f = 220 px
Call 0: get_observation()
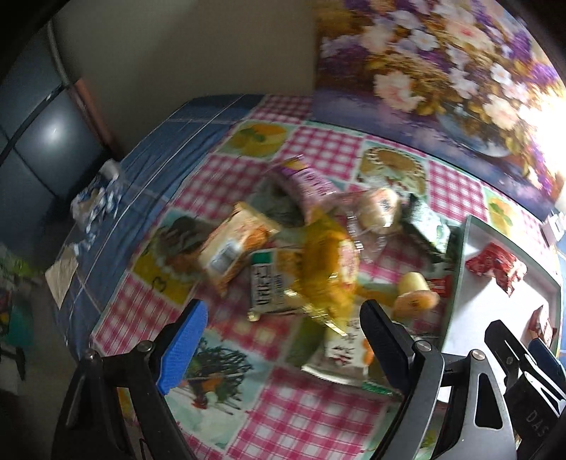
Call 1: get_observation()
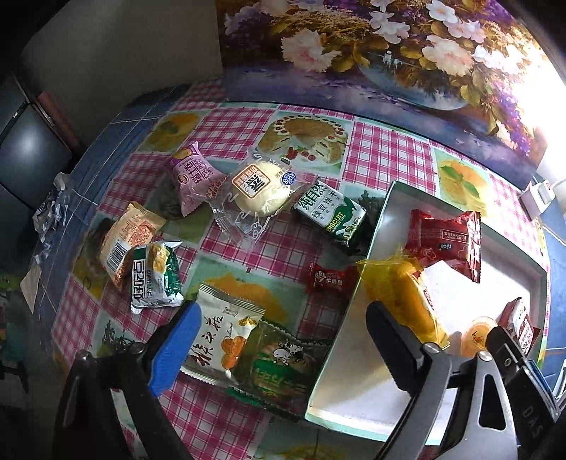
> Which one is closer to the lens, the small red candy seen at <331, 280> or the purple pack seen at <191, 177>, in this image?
The small red candy.
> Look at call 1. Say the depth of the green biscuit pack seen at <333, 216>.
19.2 cm.
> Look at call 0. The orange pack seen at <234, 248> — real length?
9.6 cm.
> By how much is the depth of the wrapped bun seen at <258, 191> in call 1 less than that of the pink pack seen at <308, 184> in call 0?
5.6 cm.
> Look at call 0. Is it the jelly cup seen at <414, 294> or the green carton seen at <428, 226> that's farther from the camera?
The green carton.
